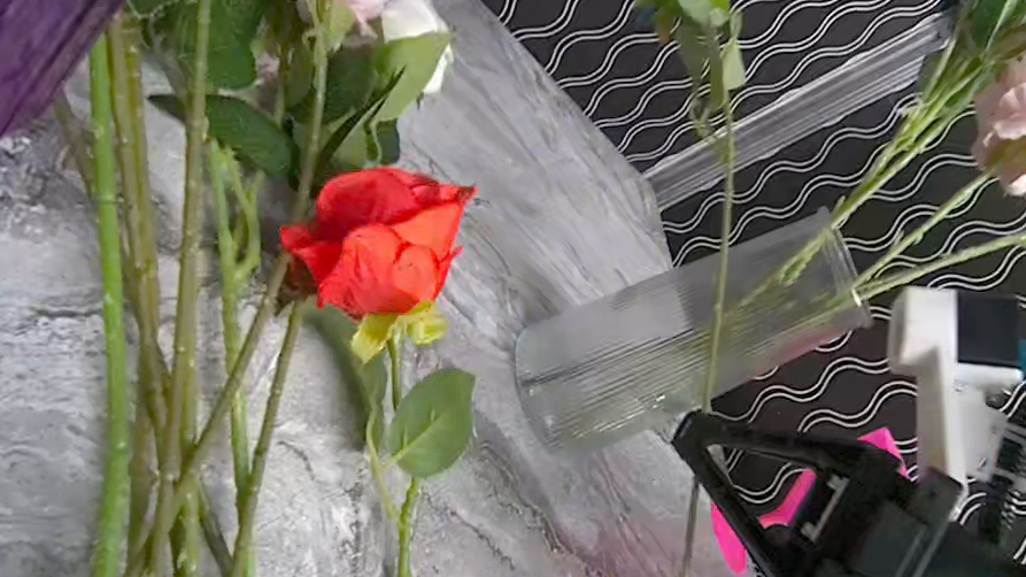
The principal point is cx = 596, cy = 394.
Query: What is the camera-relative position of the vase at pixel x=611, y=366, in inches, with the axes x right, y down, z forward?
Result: (0.7, 0.2, 18.0)
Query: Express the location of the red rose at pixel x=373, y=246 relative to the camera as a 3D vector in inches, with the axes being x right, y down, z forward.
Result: (-3.0, -1.5, 11.2)
